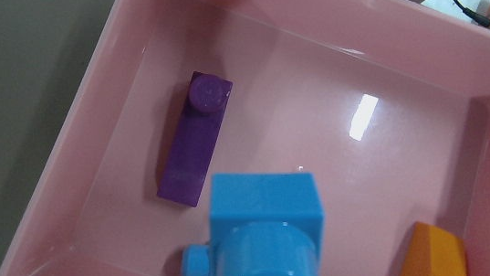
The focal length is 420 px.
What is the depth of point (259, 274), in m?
0.106
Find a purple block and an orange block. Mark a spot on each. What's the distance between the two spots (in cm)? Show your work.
Purple block: pixel (208, 93), depth ≈ 29.6 cm
Orange block: pixel (433, 275), depth ≈ 30.5 cm
Offset across the image ≈ 20.9 cm
Depth offset = 30.5 - 29.6 = 0.9 cm
Total distance = √(offset across the image² + depth offset²) = √(20.9² + 0.9²) = 20.9 cm
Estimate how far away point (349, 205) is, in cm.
34.7
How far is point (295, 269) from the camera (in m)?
0.107
